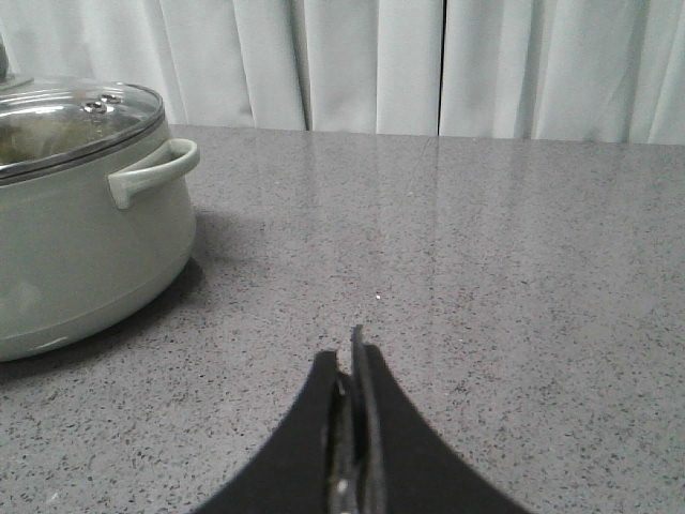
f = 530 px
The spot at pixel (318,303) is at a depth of 41.3 cm.
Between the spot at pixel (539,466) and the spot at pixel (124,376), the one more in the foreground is the spot at pixel (539,466).
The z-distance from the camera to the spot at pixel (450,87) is 71.4 cm.
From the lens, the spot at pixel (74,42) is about 83.6 cm away.
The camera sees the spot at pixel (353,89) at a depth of 76.1 cm.
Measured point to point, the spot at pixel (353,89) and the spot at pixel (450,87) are 13.8 cm apart.
